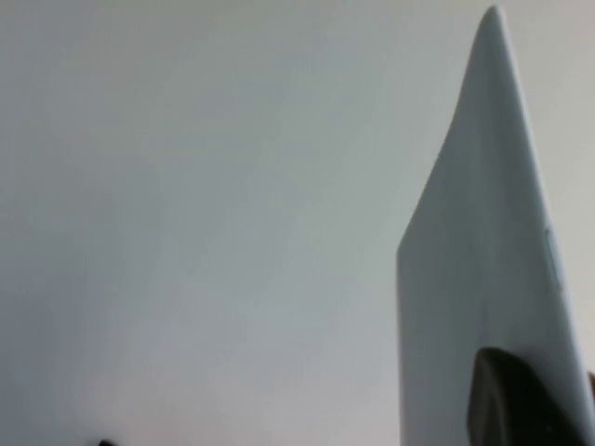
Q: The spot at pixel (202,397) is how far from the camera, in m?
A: 0.450 metres
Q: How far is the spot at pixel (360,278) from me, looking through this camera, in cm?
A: 42.3 centimetres
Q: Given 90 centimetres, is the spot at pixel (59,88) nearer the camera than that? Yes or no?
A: Yes
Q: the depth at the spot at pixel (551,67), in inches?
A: 14.8 inches
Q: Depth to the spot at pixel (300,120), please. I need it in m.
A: 0.393 metres
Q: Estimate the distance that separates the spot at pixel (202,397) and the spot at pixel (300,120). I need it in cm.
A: 23.2 centimetres
